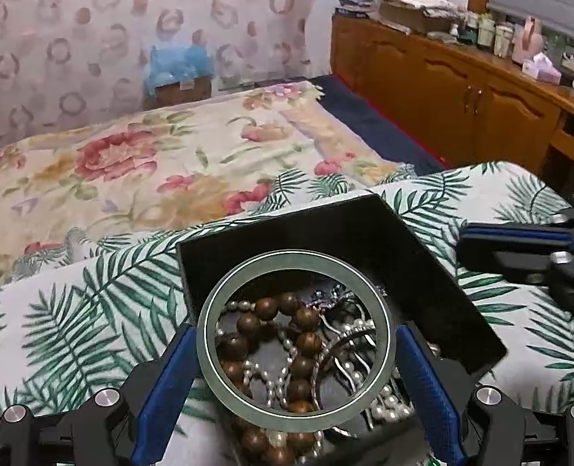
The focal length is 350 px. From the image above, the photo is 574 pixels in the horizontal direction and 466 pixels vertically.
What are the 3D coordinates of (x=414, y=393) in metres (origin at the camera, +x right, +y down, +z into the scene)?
(0.039, 0.049, 0.092)

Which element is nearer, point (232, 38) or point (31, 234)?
point (31, 234)

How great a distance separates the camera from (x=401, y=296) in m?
0.205

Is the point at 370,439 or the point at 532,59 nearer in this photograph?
the point at 370,439

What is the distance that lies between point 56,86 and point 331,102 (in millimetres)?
1467

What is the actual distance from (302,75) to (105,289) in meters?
2.064

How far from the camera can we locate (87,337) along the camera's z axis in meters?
0.194

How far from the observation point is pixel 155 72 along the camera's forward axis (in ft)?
5.382

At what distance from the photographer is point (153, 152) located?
3.111 ft

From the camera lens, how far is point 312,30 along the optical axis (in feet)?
6.192

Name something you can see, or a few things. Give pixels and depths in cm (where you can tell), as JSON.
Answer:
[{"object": "palm-leaf cloth", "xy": [46, 335], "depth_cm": 19.1}, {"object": "floral bed", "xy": [165, 171], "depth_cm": 86.2}, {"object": "pale green jade bangle", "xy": [209, 365]}, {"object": "black jewelry box", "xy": [417, 262], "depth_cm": 18.5}, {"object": "silver bangle", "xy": [344, 369]}]

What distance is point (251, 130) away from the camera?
3.408ft

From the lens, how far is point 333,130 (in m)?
1.044

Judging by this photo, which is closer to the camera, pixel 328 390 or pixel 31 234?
pixel 328 390

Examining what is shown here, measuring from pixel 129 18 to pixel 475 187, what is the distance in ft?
6.114

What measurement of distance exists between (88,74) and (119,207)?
50.71 inches

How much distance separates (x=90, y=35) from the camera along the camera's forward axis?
137.2 centimetres

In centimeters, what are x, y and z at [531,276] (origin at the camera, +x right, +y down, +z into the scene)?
(9.5, 1.7, 10.9)
